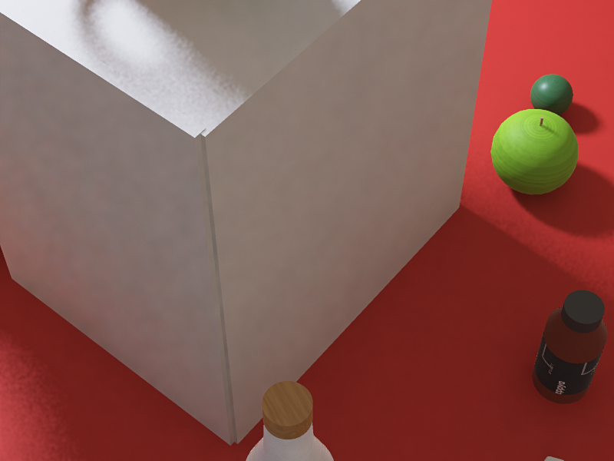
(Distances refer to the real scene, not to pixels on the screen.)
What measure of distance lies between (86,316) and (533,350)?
0.366m

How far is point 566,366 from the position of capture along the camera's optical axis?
0.933 m

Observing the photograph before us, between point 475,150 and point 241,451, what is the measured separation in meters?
0.370

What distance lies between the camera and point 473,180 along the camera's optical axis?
1115mm

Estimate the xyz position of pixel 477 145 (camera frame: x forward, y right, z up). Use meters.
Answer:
(1.140, 0.159, 0.079)

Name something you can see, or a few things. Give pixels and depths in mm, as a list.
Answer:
- ball (552,94): 1131 mm

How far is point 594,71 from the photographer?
1.197 meters

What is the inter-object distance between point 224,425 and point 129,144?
0.295 metres

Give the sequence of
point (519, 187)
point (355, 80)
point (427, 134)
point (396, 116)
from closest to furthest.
point (355, 80) < point (396, 116) < point (427, 134) < point (519, 187)

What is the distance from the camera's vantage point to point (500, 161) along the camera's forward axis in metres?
1.072

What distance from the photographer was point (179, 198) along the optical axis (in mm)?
725

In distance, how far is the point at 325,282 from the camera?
927 millimetres

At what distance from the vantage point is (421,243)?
1.064 meters

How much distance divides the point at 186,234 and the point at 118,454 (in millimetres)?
274

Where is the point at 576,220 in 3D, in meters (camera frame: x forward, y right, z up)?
(1.087, 0.240, 0.009)

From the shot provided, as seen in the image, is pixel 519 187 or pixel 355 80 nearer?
pixel 355 80

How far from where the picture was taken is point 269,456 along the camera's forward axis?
2.461 feet

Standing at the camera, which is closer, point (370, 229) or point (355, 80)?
point (355, 80)
